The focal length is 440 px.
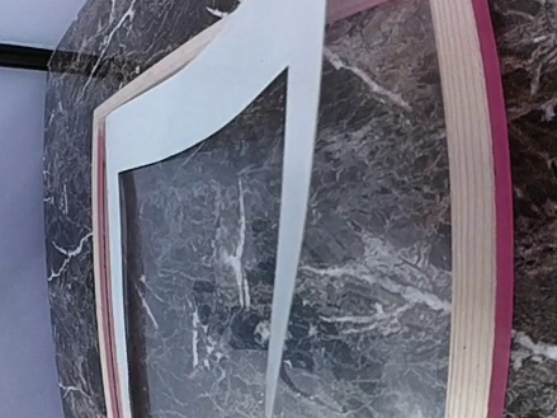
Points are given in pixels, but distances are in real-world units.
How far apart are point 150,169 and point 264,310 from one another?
156 millimetres

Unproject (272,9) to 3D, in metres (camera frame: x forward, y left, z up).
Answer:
(0.219, 0.003, 0.108)

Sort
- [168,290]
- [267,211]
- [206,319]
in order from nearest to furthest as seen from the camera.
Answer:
[267,211]
[206,319]
[168,290]

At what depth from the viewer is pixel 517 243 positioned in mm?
130

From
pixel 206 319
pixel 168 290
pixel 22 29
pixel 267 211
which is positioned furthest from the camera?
pixel 22 29

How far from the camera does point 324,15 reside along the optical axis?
18.8 centimetres

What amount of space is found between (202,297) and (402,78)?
17.5 cm

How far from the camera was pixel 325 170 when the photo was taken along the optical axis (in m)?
0.193

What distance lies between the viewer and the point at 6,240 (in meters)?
0.580

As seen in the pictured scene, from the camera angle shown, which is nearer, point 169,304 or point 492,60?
point 492,60

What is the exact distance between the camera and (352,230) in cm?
18.1

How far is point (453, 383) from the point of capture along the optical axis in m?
0.126

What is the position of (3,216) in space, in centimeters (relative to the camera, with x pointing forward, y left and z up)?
(58.1, 42.6, -0.5)

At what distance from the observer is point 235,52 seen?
0.241 m

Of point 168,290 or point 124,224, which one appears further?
point 124,224

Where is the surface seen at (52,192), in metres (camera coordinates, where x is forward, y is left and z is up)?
(0.547, 0.312, 0.027)

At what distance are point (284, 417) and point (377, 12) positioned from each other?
19.9 centimetres

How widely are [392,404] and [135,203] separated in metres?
0.252

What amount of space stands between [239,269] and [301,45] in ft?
0.403

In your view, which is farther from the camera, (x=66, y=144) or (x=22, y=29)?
(x=22, y=29)

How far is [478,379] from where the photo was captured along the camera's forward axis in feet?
0.391

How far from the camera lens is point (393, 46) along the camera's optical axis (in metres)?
0.166

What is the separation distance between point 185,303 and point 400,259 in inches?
6.40
